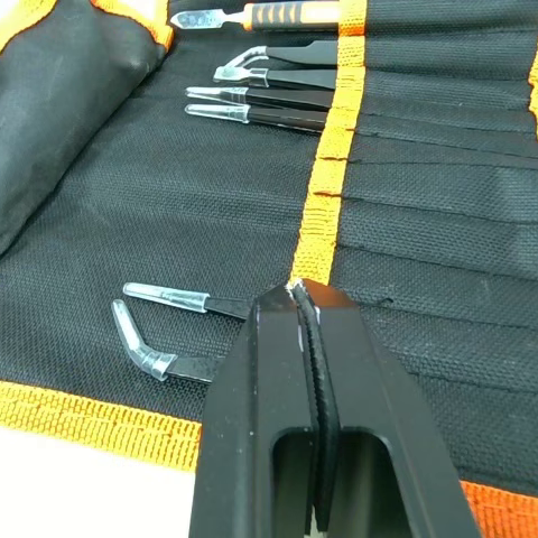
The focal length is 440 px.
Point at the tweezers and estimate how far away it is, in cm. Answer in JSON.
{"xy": [313, 100], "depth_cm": 16.2}
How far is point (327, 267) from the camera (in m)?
0.117
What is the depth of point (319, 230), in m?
0.124
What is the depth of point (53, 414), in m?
0.097
